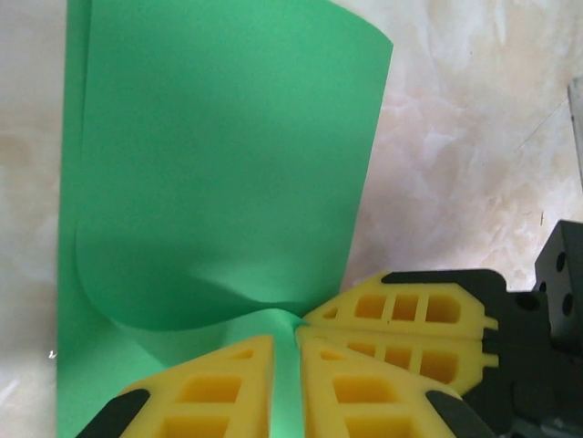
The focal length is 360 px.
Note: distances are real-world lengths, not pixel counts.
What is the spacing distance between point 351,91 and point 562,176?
0.625 feet

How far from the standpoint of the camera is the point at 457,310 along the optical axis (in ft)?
0.331

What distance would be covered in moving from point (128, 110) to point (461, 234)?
162 mm

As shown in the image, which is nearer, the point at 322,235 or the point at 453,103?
the point at 322,235

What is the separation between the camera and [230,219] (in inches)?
4.31

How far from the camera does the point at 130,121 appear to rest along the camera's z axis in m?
0.088

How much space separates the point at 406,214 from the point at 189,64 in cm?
10.6

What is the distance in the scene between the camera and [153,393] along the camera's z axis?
0.063 meters

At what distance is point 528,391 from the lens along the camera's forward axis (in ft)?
0.255

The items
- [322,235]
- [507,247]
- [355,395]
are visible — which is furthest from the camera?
[507,247]

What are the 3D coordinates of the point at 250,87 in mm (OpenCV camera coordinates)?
(-10, -39, 102)

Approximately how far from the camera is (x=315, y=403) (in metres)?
0.061

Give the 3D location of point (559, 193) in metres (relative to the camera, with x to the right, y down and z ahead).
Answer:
(0.181, -0.019, 0.234)

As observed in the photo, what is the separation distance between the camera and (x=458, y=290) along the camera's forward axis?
104 millimetres

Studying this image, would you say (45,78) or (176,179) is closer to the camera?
(45,78)

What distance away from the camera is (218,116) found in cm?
9.9

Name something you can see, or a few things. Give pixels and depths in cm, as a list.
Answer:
- green paper [228,164]: 10.5 cm

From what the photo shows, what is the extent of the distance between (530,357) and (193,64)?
110 millimetres
